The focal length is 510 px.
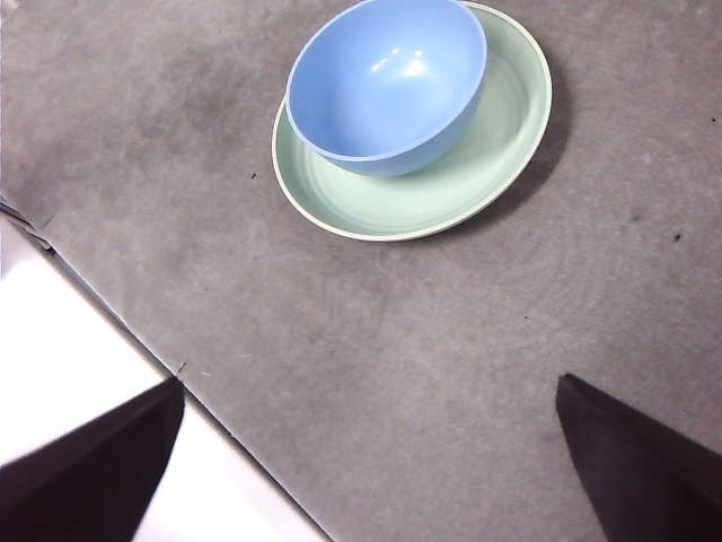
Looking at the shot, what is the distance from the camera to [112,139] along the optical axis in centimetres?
48.3

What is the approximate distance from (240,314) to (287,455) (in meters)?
0.105

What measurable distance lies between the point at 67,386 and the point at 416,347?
272mm

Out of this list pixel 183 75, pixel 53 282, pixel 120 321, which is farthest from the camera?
pixel 183 75

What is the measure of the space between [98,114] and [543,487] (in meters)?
0.505

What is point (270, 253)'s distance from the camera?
0.378 m

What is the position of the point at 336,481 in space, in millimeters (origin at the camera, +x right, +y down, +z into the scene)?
(-20, 125, 301)

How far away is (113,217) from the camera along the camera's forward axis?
0.443m

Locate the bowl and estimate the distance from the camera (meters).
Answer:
(387, 86), 0.383 meters

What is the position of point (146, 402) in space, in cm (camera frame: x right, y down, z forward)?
(-4.7, 2.8, 10.7)

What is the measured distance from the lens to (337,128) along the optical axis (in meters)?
0.371

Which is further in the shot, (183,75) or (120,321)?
(183,75)

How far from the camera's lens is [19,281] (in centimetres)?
44.8

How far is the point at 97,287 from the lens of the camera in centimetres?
41.8

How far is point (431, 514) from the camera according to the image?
0.278 meters

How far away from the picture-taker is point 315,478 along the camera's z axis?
1.000 ft

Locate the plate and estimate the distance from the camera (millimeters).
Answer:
(452,192), 342 millimeters

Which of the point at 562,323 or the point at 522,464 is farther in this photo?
the point at 562,323

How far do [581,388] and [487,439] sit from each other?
187 millimetres
